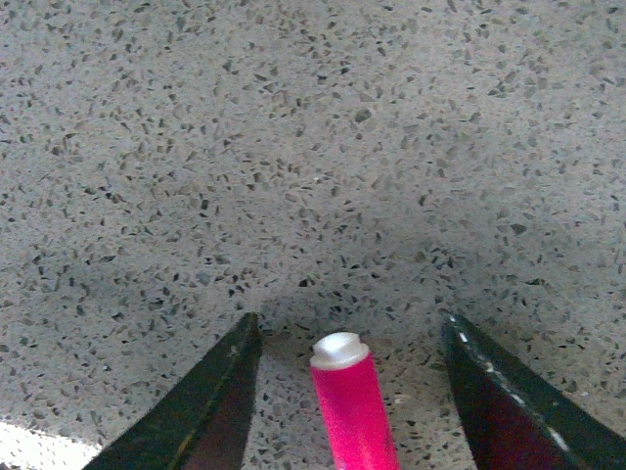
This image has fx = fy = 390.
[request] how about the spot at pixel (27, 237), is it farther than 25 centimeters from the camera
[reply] no
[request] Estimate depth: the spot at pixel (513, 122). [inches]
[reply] Roughly 3.9 inches from the viewpoint.
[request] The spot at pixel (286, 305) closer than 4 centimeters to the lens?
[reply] no
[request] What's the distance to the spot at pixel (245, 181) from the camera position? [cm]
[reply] It's about 10.3 centimeters away.
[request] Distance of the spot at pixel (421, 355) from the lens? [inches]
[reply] Depth: 4.0 inches.
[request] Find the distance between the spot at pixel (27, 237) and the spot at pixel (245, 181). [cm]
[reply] Around 6.2 centimeters.
